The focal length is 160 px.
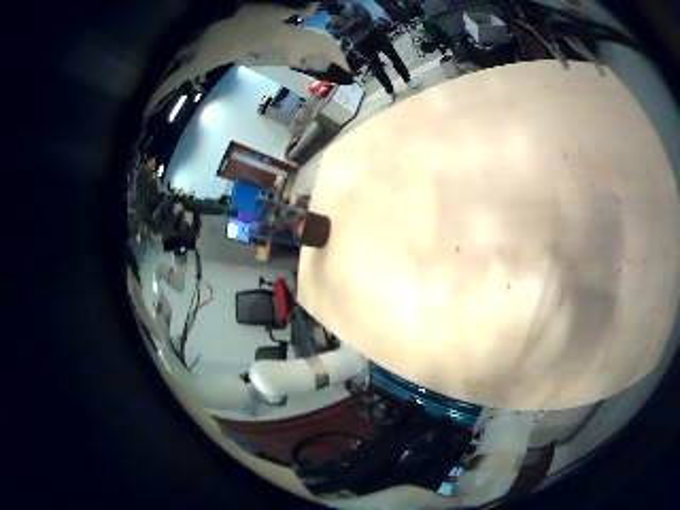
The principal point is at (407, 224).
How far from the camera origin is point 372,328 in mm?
321

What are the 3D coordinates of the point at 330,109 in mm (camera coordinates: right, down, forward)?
(-1283, -1901, 2095)

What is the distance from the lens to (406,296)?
29.3 centimetres

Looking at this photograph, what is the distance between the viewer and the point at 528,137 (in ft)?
0.719

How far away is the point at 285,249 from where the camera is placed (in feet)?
5.791

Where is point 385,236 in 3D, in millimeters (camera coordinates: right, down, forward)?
(-51, 28, 356)

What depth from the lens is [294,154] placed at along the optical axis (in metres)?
2.925

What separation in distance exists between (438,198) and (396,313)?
24.4cm

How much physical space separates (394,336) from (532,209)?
1.132 ft

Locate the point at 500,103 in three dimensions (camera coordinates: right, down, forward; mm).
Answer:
(199, -263, 258)

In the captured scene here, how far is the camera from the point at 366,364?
0.356 metres

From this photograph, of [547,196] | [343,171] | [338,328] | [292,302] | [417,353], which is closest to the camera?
[547,196]

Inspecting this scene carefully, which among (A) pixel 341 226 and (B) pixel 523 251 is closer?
(B) pixel 523 251

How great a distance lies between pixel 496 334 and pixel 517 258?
12.1cm

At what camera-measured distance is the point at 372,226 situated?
0.387 m

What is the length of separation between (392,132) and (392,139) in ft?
0.095

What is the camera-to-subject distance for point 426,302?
268 millimetres

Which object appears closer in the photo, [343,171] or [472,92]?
[472,92]

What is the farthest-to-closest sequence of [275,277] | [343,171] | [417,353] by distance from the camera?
[275,277] > [343,171] > [417,353]

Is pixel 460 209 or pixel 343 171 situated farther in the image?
pixel 343 171

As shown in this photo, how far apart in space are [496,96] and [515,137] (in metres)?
0.132

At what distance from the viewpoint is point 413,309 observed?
0.914 ft

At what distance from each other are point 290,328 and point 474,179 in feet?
8.033
